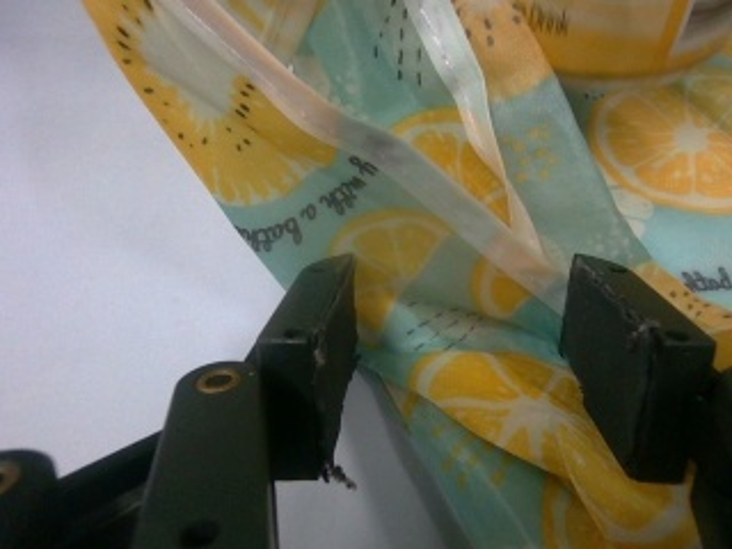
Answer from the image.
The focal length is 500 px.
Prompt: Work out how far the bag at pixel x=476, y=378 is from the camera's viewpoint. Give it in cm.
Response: 8.4 centimeters

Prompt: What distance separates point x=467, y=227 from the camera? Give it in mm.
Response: 90 millimeters

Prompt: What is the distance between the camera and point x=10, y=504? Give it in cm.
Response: 5.0 centimeters

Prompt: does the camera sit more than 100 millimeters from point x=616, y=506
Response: nope

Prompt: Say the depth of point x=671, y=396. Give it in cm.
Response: 6.1 centimeters

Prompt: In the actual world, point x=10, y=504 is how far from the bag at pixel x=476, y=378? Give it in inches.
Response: 2.5 inches

